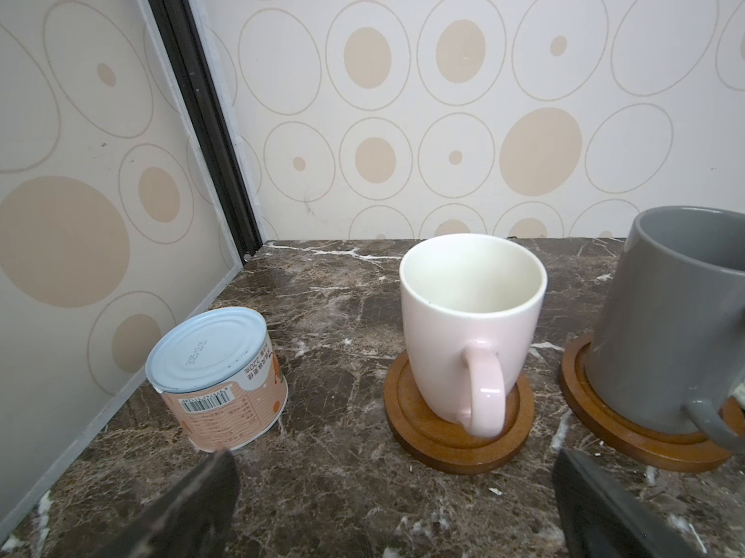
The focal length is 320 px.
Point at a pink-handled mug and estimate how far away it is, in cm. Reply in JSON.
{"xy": [472, 280], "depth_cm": 21.8}
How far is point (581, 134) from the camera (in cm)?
41.7
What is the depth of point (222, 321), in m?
0.238
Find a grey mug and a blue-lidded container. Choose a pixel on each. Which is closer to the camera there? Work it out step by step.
Grey mug: pixel (717, 275), depth ≈ 14.9 cm
Blue-lidded container: pixel (215, 376), depth ≈ 19.7 cm
Comparison: 14.9 < 19.7
Closer: grey mug
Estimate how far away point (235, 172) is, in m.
0.460
